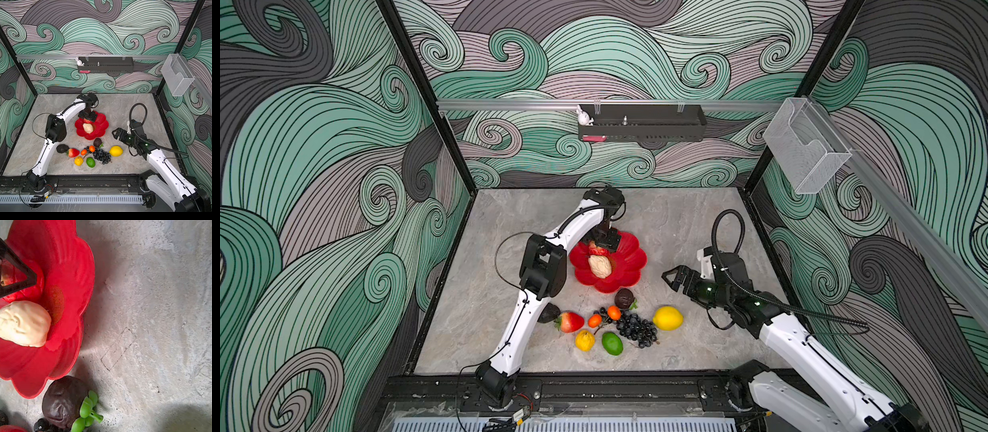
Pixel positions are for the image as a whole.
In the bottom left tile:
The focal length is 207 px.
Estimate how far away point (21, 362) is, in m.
0.338
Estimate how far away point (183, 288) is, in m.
0.204
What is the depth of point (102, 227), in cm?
27.3
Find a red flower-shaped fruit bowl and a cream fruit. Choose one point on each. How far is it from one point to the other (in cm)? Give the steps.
Red flower-shaped fruit bowl: at (64, 252), depth ≈ 30.4 cm
Cream fruit: at (20, 324), depth ≈ 28.6 cm
Offset across the image ≈ 11.7 cm
Depth offset = 30.4 − 28.6 = 1.8 cm
Distance = √(offset across the image² + depth offset²) = √(11.7² + 1.8²) = 11.8 cm
